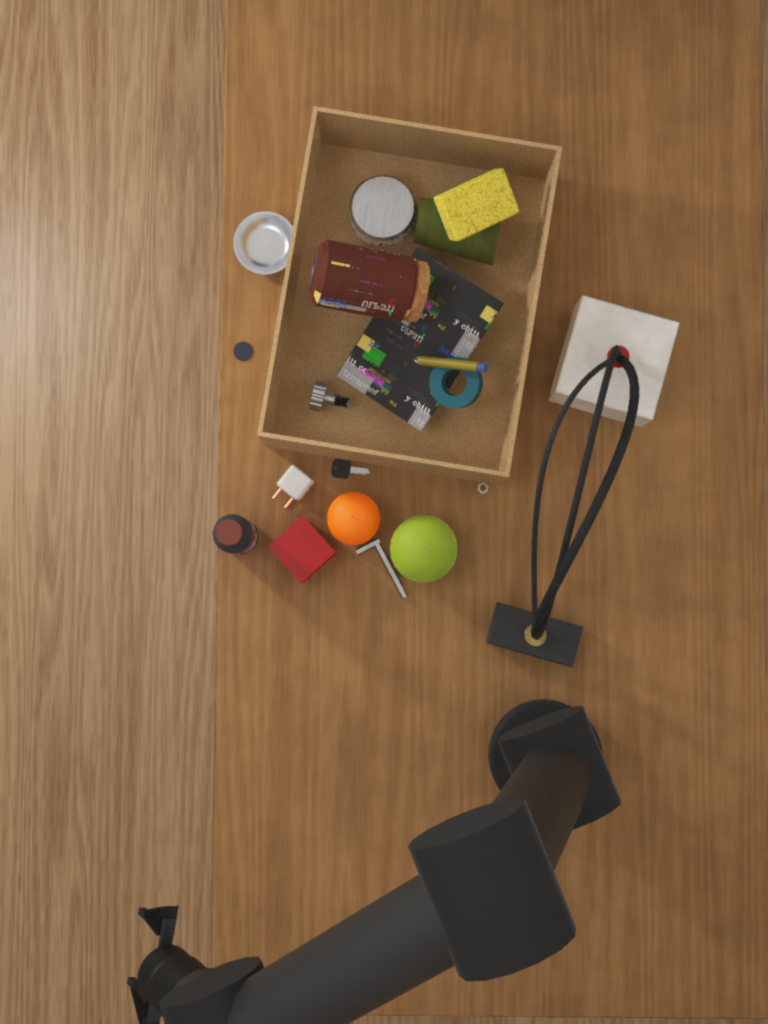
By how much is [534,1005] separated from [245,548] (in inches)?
26.28

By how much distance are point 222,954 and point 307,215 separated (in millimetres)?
926

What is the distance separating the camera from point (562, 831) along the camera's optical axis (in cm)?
127.5

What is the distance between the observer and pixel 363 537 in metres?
1.665

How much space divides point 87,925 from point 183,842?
21.0 cm

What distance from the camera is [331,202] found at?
1.735 m

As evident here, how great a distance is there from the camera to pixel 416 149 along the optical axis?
5.587ft

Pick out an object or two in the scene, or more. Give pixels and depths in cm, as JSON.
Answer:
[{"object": "book", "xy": [432, 335], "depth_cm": 166.7}]

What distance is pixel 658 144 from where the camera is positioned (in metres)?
1.744

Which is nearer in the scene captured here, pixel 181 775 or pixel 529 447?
pixel 529 447

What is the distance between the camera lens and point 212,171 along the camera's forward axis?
2.355 metres

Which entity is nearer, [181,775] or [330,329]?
[330,329]

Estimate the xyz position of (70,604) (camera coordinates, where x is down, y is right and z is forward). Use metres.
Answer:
(0.157, -0.532, 2.311)

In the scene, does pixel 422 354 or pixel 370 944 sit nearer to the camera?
pixel 370 944

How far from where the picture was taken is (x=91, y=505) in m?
2.321

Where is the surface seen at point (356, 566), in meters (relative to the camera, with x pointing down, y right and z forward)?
(0.068, -0.035, 1.711)

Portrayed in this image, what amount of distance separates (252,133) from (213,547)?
0.801 m

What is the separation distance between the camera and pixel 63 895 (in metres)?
2.283
